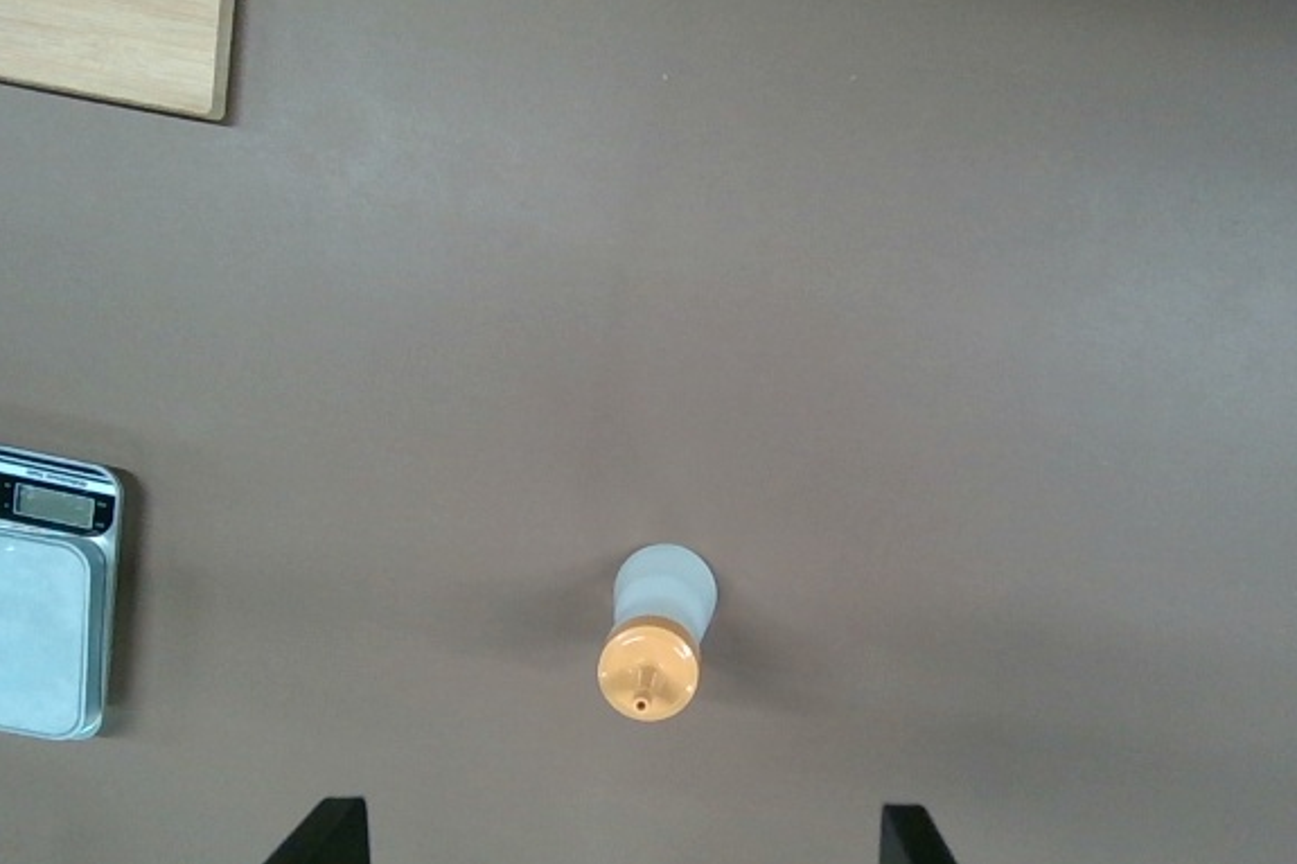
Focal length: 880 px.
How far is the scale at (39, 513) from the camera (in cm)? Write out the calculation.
Actual size ≈ 19.6 cm
Edge pixels: (42, 456), (42, 736)
Size in pixels = 736 - 456 = 280 px
Depth = focal length * actual size / size in pixels = 880 * 19.6 / 280 = 61.6 cm
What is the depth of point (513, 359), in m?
0.584
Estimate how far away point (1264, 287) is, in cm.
56.0
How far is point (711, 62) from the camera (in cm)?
54.6
